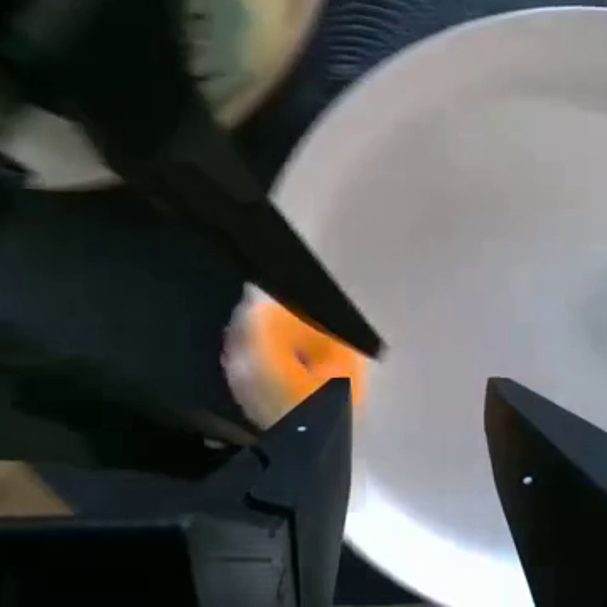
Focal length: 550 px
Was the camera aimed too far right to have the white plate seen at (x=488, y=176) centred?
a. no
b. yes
a. no

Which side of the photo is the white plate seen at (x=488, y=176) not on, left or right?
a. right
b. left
b. left

